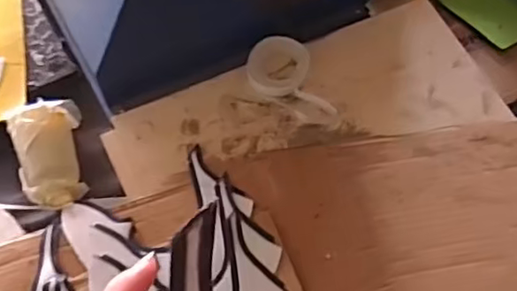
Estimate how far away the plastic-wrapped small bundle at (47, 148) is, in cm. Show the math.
Edge pixels: (47, 101), (47, 208)
Actual size ≈ 12.2 cm
Size in the image = 208 - 101 = 107 px
Focal length ≈ 590 px
Distance = focal length * actual size / size in the image = 590 * 12.2 / 107 = 67.3 cm
